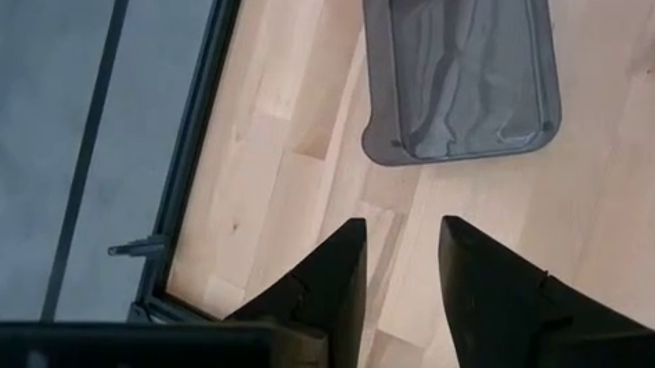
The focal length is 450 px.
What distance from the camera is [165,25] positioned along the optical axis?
67.98 inches

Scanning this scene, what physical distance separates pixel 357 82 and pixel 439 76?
79 mm

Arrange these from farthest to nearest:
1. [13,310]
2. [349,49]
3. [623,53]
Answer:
1. [13,310]
2. [349,49]
3. [623,53]

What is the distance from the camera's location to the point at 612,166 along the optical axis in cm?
32.9

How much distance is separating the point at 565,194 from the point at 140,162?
168.2 cm

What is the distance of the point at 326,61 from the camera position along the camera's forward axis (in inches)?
17.31

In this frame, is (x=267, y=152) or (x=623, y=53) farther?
(x=267, y=152)

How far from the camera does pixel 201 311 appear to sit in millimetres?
496

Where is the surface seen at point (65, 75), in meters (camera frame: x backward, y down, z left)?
(-1.965, -0.466, 1.111)

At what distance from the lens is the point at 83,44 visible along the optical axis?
192.3cm

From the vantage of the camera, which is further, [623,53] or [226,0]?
[226,0]

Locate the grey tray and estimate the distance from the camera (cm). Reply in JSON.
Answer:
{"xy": [460, 49], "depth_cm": 38.2}

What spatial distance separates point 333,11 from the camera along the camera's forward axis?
0.437 m

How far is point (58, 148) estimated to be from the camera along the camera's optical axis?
1.969 meters

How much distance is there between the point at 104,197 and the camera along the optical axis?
72.53 inches

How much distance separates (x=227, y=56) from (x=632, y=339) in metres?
0.495

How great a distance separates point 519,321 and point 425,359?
1.178 ft

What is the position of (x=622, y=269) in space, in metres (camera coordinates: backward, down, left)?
(-0.327, 0.065, -0.225)
